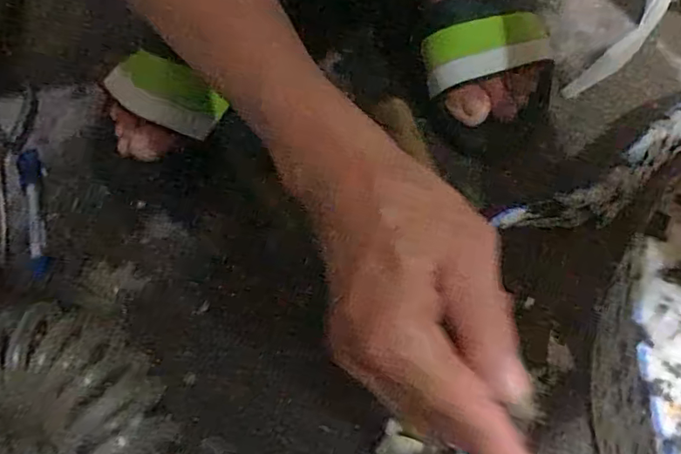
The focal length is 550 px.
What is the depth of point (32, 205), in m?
0.40
